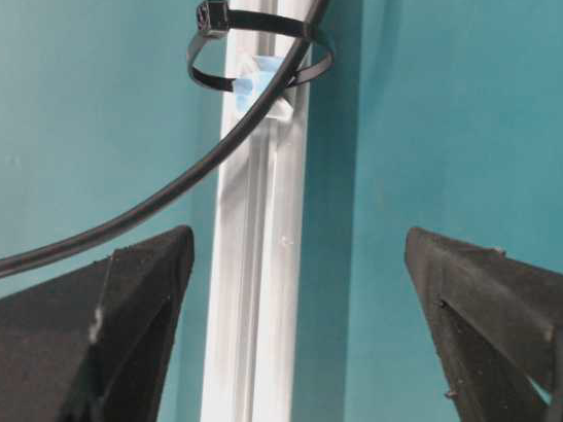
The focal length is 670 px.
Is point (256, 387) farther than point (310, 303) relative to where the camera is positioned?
No

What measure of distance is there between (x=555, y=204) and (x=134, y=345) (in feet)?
0.653

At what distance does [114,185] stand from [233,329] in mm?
74

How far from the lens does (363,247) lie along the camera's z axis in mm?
253

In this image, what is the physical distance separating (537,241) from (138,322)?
0.190 m

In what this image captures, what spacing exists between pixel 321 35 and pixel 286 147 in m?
0.056

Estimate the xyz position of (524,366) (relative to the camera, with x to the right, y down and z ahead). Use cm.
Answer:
(3.6, 2.3, 10.1)

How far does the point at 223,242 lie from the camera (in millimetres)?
222

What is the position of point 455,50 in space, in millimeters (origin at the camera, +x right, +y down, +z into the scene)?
(68, -63, 265)

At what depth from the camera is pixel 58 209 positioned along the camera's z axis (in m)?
0.249

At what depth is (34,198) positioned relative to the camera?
249mm

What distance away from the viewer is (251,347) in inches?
8.83

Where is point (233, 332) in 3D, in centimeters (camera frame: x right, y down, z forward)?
(-1.6, 4.0, 22.1)

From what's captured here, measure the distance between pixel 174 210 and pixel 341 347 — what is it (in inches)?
3.17

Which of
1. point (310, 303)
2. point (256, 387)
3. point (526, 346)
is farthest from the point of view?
point (310, 303)

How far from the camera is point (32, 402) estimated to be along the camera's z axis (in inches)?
3.01

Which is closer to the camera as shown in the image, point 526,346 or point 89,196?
point 526,346

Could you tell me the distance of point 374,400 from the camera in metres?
0.247

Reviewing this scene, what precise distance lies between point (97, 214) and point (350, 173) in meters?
0.097

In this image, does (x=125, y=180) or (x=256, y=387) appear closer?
(x=256, y=387)

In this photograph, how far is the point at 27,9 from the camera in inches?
10.18

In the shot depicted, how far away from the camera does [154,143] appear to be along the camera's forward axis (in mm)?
254

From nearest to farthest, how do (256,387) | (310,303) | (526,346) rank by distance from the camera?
(526,346)
(256,387)
(310,303)
